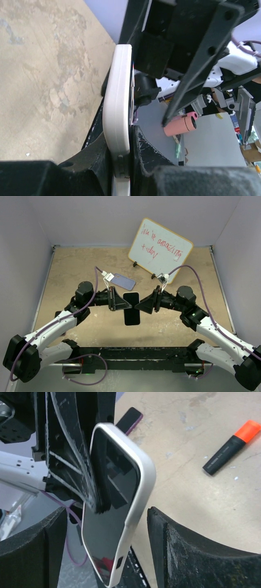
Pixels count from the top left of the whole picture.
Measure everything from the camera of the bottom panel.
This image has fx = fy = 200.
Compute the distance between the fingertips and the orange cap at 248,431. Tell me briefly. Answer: Estimated at 31.0 cm.
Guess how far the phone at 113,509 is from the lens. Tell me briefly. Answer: Maybe 15.7 cm.
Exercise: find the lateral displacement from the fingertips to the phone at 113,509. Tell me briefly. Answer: Estimate: 0.4 cm to the right.
